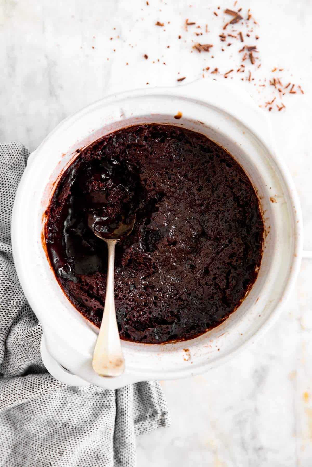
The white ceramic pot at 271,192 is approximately 0.249 m in width.
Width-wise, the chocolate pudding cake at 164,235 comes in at 0.201 m.
